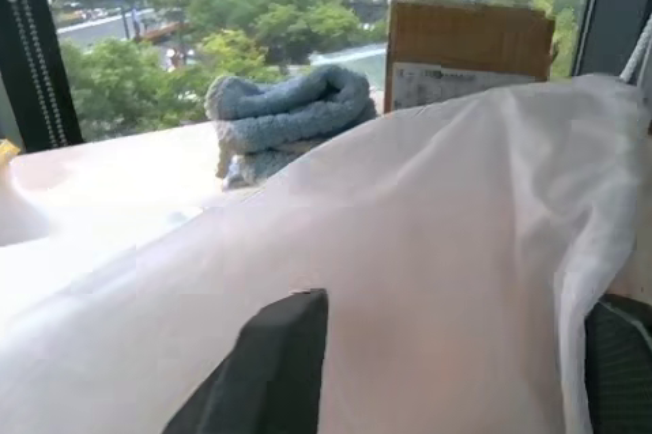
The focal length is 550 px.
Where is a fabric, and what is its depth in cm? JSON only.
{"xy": [263, 119], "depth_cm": 36.0}
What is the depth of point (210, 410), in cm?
6.5
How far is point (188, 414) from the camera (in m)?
0.066
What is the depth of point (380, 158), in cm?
14.7
